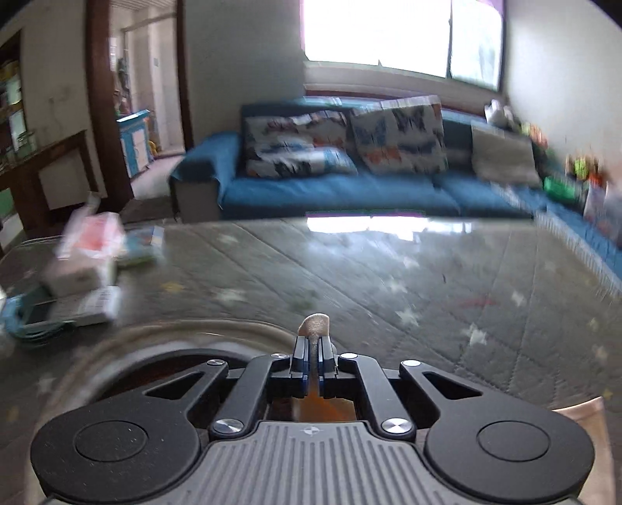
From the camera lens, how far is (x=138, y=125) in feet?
7.91

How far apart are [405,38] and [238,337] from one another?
287.8 cm

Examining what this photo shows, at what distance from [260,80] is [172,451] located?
1985mm

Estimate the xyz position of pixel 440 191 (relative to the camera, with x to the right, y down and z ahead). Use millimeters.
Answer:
(688, -437, 1398)

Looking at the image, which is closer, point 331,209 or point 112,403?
point 112,403

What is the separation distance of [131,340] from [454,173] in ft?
6.30

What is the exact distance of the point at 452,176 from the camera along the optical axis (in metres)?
1.59

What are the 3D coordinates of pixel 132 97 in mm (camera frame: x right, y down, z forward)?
(-2352, -2304, 2717)

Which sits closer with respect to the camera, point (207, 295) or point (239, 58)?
point (207, 295)

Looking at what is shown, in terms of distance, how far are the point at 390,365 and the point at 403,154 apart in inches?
65.63

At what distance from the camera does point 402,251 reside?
1.148 ft

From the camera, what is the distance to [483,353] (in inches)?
8.89

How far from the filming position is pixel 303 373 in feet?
0.34

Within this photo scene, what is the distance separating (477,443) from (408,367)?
42 mm

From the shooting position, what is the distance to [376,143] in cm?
160.0

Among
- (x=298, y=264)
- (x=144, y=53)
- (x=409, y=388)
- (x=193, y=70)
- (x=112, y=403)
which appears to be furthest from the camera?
(x=144, y=53)

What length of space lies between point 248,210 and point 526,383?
3.751ft

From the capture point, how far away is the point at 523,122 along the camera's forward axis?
192.2 cm

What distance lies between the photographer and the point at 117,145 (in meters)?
1.78

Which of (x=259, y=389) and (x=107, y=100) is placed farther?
(x=107, y=100)

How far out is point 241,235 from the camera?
0.38 meters

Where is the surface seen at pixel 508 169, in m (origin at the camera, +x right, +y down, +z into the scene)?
(1.382, -0.730, 1.591)

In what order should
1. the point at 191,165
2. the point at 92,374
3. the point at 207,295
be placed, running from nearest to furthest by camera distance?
1. the point at 92,374
2. the point at 207,295
3. the point at 191,165
